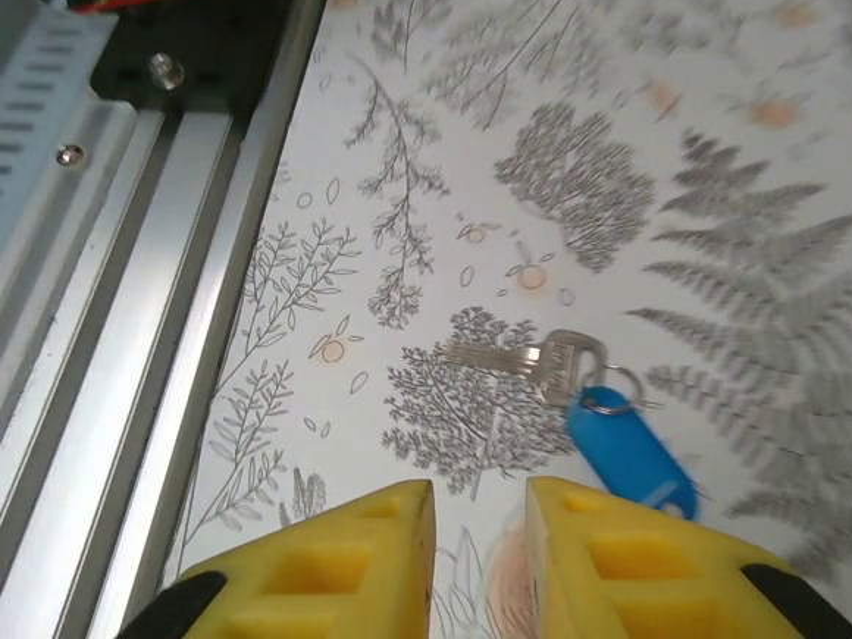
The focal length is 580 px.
- After a 0.1 m push forward along its pointing axis, is the end effector still shy of the blue-headed key?
[a] Yes [b] No
- b
- If you want to line up with the blue-headed key, is it a left or a right move?
[a] left [b] right
- b
